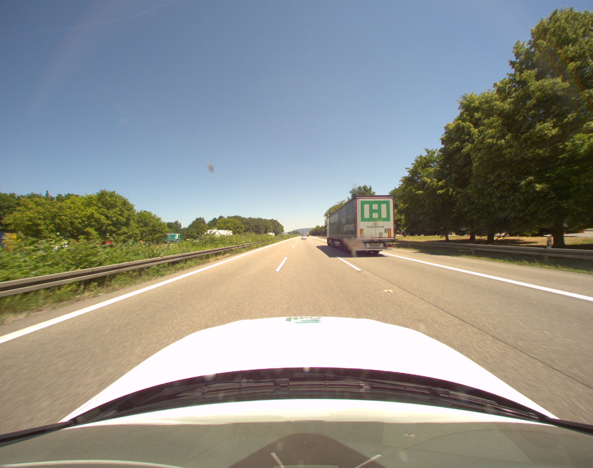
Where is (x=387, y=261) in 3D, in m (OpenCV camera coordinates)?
(4.73, 1.54, 12.08)

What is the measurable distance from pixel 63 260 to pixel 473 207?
968 inches

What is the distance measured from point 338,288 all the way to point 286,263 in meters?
6.11

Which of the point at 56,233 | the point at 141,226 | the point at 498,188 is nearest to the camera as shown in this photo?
the point at 498,188

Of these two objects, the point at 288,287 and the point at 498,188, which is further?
the point at 498,188

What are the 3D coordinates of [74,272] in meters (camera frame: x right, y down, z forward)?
(-6.06, 1.05, 5.95)

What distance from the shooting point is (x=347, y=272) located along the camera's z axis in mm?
8836

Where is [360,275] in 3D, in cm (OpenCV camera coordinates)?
(218, 155, 812)

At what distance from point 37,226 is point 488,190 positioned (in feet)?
161

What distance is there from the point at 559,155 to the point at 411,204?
15.8m

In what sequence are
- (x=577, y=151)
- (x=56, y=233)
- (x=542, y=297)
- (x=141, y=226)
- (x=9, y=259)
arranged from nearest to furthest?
1. (x=542, y=297)
2. (x=9, y=259)
3. (x=577, y=151)
4. (x=56, y=233)
5. (x=141, y=226)

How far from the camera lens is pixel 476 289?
5.74 meters

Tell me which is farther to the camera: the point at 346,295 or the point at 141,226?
the point at 141,226

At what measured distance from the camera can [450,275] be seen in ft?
25.0

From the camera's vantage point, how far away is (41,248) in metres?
5.97

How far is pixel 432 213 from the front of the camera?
76.8ft

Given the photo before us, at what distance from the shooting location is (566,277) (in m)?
7.06

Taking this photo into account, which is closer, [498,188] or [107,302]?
[107,302]

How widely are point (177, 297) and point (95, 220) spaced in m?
41.1

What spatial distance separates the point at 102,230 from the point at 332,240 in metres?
35.1

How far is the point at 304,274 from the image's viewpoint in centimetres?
854

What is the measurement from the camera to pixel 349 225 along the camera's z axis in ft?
54.3

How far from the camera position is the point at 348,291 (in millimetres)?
5820
